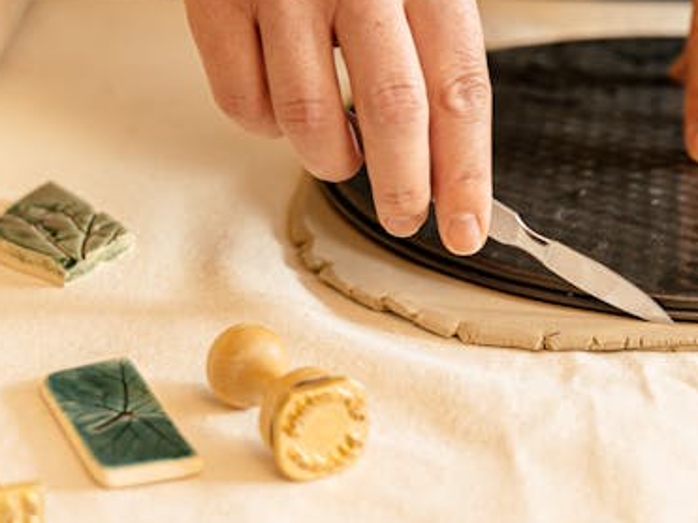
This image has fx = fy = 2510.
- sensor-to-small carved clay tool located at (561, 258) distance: 80.7 cm
